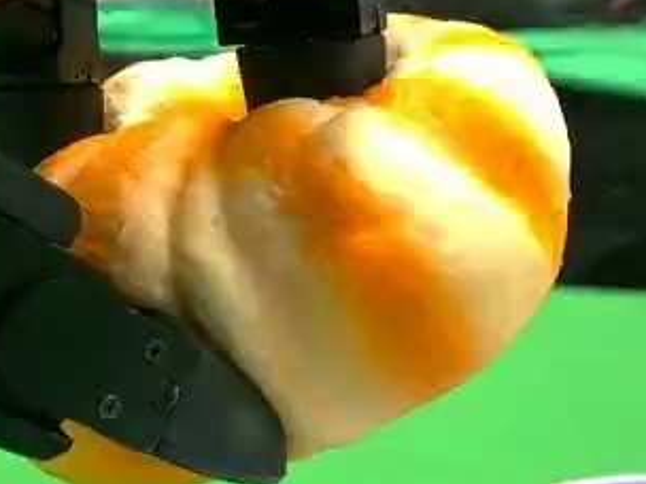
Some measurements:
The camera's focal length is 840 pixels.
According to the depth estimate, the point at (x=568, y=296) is 449mm from the camera.
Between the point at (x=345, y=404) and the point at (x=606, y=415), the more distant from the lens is the point at (x=606, y=415).
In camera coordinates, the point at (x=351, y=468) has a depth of 291mm.
